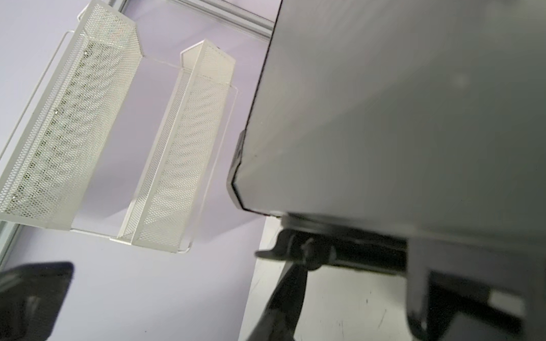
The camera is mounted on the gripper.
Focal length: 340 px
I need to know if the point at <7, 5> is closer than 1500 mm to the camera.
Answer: yes
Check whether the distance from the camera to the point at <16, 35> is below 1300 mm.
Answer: yes
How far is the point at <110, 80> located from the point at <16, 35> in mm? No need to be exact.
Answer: Around 203 mm, point to point.
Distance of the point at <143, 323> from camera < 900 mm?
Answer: yes
